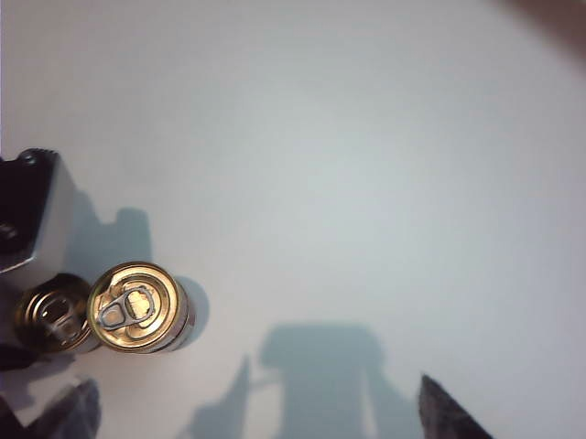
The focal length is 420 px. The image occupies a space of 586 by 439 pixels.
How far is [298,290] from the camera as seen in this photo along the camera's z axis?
1.105 ft

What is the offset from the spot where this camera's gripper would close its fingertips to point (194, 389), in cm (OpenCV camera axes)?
(-6.7, 8.8, 21.0)

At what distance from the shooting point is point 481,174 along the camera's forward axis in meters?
0.390

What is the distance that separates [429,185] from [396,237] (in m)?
0.062

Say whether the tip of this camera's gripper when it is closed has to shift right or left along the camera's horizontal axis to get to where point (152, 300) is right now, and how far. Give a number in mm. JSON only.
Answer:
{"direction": "left", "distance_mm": 79}

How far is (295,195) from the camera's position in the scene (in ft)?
1.198

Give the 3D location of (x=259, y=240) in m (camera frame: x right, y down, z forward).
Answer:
(-0.032, 0.019, 0.348)

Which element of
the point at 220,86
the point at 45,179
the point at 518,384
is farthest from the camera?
the point at 220,86

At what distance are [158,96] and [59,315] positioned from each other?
20.9 cm

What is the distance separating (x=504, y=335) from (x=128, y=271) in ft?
0.958

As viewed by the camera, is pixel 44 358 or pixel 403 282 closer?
pixel 44 358

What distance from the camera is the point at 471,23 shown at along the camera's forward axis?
453 millimetres

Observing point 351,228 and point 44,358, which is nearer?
point 44,358

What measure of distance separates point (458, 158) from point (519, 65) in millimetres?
140

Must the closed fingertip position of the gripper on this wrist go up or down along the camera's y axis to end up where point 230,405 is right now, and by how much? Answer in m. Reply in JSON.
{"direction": "down", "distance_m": 0.099}

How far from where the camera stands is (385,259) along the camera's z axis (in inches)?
13.90

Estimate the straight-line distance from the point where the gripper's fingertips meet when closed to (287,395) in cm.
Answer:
23.4

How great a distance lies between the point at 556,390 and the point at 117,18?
513 millimetres

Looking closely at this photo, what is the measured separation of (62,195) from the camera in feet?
0.657

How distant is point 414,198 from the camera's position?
375mm

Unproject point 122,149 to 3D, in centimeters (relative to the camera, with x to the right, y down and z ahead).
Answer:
(-15.3, -6.0, 36.4)

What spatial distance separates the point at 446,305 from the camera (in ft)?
1.129

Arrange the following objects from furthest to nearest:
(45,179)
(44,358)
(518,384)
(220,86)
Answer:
(220,86), (518,384), (44,358), (45,179)

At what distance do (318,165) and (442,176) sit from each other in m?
0.116

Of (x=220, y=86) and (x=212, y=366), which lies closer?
(x=212, y=366)

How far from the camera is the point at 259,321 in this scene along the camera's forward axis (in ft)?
1.069

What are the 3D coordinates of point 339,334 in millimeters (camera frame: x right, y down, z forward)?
(32, 92, 328)
